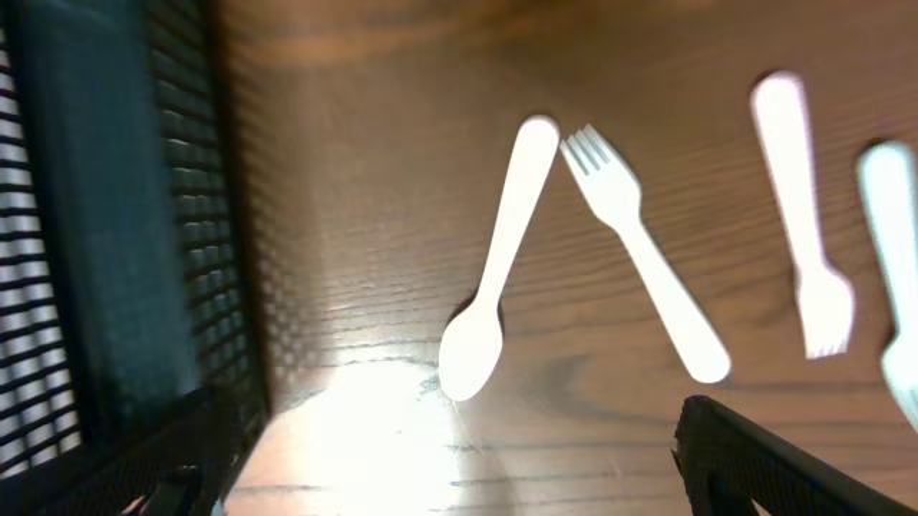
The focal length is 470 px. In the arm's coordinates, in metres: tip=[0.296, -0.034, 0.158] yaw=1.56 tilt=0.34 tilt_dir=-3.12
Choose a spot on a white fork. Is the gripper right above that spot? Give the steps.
White fork: pixel (610, 187)
Going straight down, the gripper lands at: (459, 289)
Gap right in the image ≈ 0.083 m
Gap up in the image ≈ 0.058 m
Image right, in the arm's axes = (cos(yaw), sin(yaw)) = (cos(1.56), sin(1.56)) = (0.011, 1.000)
Image up, in the arm's axes = (-sin(yaw), cos(yaw)) = (-1.000, 0.011)
Move = gap right × image right + gap up × image up = 0.083 × (0.011, 1.000) + 0.058 × (-1.000, 0.011) = (-0.057, 0.084) m
Goal = tip + move = (0.296, -0.034) + (-0.057, 0.084) = (0.239, 0.050) m
Distance to move = √((-0.057)² + 0.084²) = 0.102 m
Lined up (within 0.02 m)? 0.102 ≥ 0.02, so no
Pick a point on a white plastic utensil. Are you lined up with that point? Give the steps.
White plastic utensil: pixel (474, 336)
Going straight down, the gripper lands at: (459, 289)
Gap right in the image ≈ 0.009 m
Gap up in the image ≈ -0.027 m
Image right, in the arm's axes = (cos(yaw), sin(yaw)) = (cos(1.56), sin(1.56)) = (0.011, 1.000)
Image up, in the arm's axes = (-sin(yaw), cos(yaw)) = (-1.000, 0.011)
Move = gap right × image right + gap up × image up = 0.009 × (0.011, 1.000) + (-0.027) × (-1.000, 0.011) = (0.027, 0.009) m
Goal = tip + move = (0.296, -0.034) + (0.027, 0.009) = (0.323, -0.025) m
Distance to move = √(0.027² + 0.009²) = 0.028 m
Lined up (within 0.02 m)? 0.028 ≥ 0.02, so no
